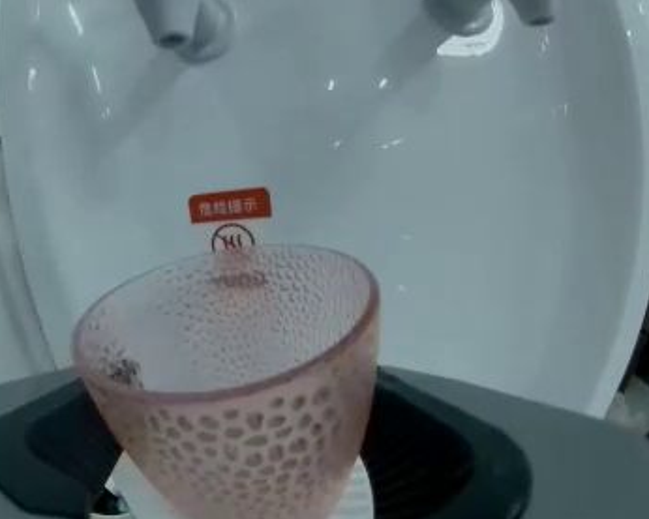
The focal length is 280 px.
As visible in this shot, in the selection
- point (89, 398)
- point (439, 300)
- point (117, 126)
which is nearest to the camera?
point (89, 398)

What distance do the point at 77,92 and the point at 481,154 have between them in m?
0.176

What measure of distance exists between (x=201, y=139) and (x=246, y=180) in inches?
1.01

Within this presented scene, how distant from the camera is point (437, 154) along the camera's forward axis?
0.114 metres

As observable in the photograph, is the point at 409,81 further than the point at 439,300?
No

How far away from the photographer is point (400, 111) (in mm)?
107

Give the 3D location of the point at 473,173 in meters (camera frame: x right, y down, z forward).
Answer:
(0.065, -0.034, 0.118)

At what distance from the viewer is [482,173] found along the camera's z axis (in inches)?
4.65

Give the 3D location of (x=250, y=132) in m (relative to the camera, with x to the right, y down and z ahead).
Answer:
(-0.027, -0.050, 0.101)

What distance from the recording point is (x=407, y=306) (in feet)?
0.437

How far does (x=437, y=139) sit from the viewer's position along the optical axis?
11.2 cm

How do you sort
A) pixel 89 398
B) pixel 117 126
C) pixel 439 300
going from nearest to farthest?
pixel 89 398 → pixel 117 126 → pixel 439 300

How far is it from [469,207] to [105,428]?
0.153 meters

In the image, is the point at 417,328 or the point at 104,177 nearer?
the point at 104,177

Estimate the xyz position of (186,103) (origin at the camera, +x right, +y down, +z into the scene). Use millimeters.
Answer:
(-53, -63, 94)

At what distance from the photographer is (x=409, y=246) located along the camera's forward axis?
0.124 m

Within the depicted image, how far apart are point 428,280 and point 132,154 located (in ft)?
0.459

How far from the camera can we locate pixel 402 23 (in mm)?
95

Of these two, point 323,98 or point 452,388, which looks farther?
point 323,98

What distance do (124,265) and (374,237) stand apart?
110 mm

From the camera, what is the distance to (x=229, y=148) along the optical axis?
0.102 metres

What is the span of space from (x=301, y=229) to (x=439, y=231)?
0.059 metres

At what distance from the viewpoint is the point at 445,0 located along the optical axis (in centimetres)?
9.0
